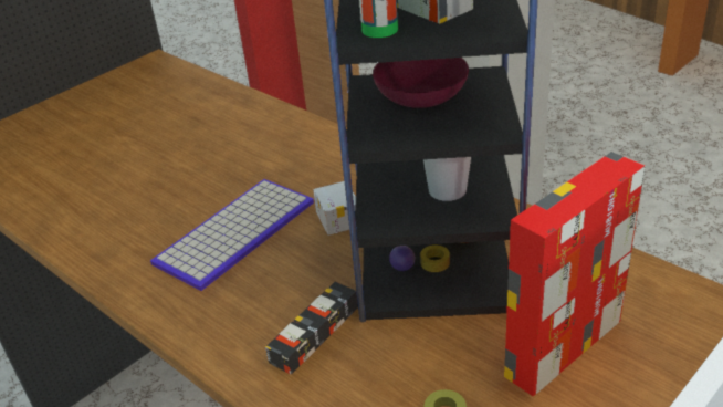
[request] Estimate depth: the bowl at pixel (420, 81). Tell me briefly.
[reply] Approximately 4.1 feet.
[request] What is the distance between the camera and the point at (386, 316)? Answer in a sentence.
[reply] The camera is 4.2 feet from the point at (386, 316).
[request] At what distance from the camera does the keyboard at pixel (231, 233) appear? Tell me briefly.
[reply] Estimated at 4.9 feet.
